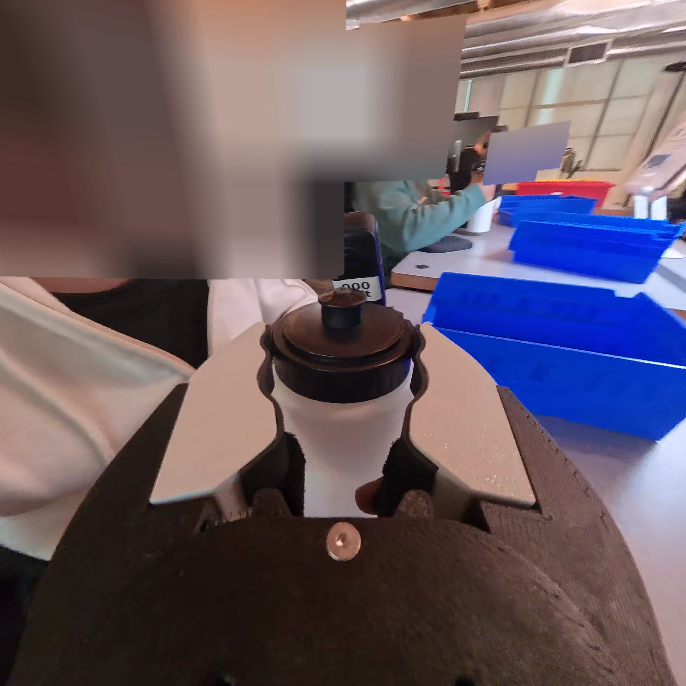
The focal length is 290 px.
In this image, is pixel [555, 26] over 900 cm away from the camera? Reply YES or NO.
NO
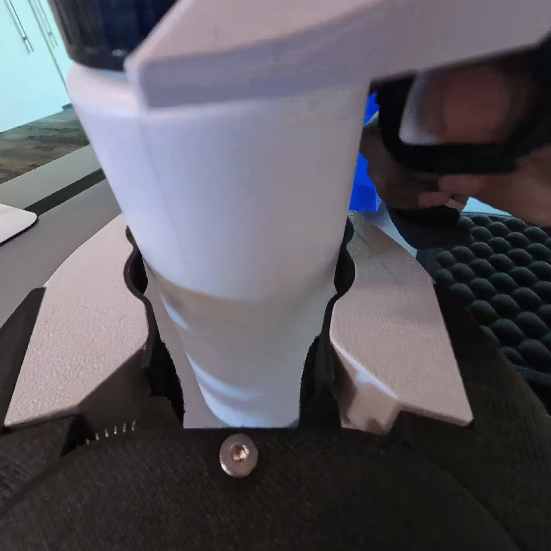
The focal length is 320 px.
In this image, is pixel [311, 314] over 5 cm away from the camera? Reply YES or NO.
YES
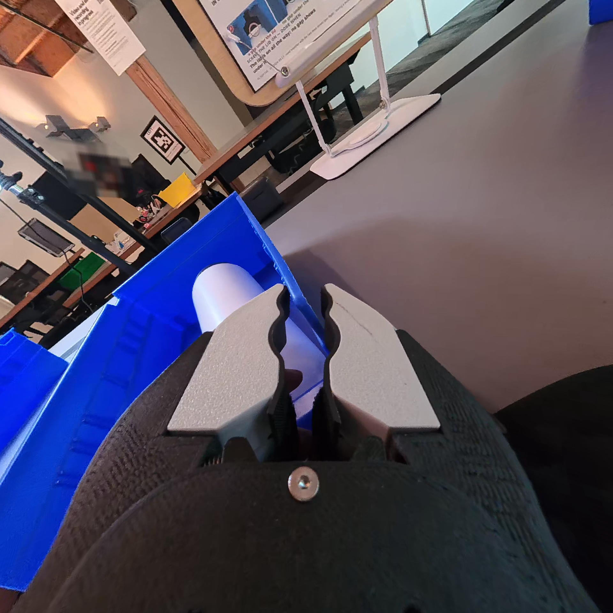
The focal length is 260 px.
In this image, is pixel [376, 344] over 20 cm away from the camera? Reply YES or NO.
NO
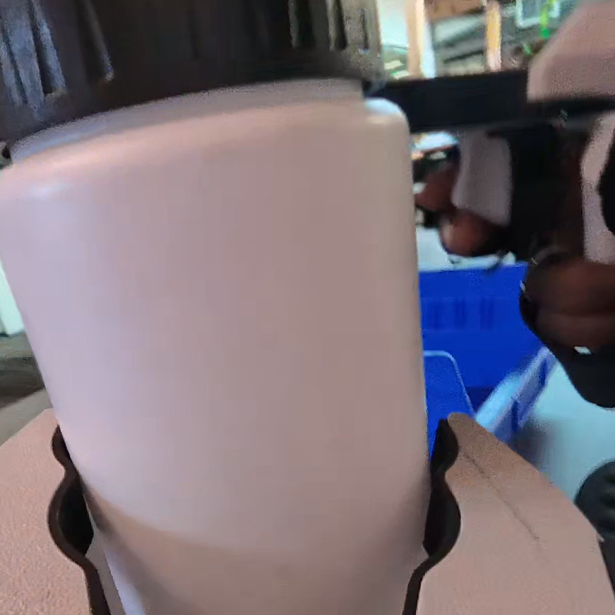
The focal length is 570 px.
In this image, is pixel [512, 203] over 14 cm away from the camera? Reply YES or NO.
YES
